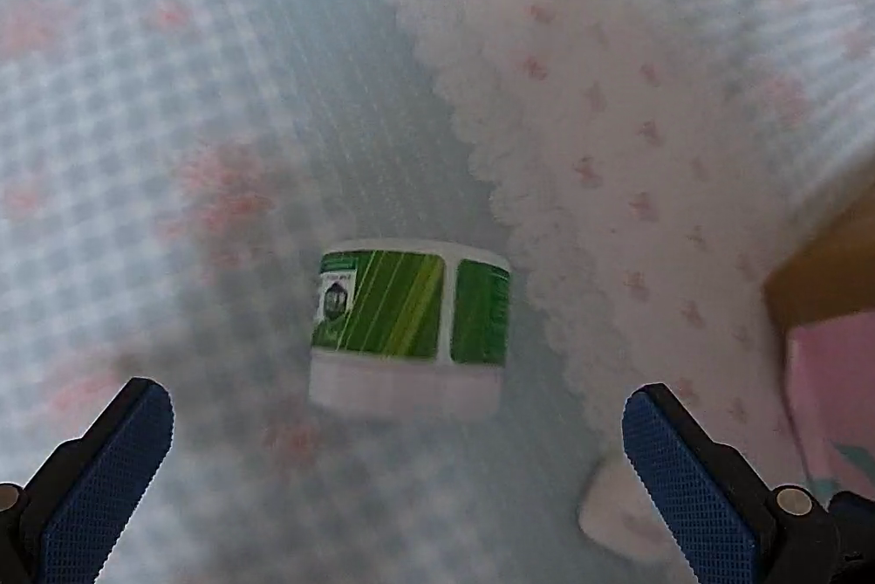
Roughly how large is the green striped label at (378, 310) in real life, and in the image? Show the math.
True size ~ 3.2 cm
Edge pixels: (374, 354), (384, 250)
Size in pixels = sqrt((384 - 374)**2 + (354 - 250)**2) = 104 px
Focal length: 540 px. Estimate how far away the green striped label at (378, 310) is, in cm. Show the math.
Distance from the camera = focal length * true size / size in pixels = 540 * 3.2 / 104 = 16.6 cm
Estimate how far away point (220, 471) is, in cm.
19.0
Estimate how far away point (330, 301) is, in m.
0.173
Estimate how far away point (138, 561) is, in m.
0.172
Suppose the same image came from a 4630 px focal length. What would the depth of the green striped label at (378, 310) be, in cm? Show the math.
Distance from the camera = focal length * true size / size in pixels = 4630 * 3.2 / 104 = 142.5 cm
